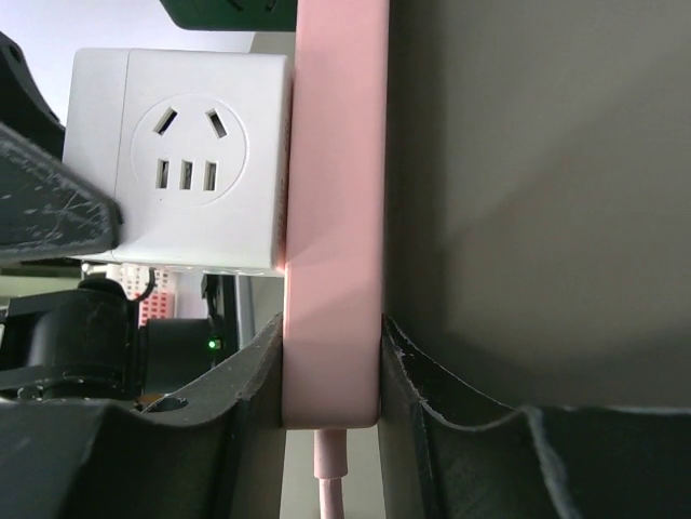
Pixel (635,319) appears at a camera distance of 77 mm.
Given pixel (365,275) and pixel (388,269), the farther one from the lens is pixel (388,269).
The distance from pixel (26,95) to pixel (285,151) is 143 mm.
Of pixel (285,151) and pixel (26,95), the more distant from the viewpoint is pixel (26,95).
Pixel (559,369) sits 90 mm from the camera.
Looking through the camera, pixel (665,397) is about 72 mm away.
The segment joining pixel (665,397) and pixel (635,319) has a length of 14 mm.
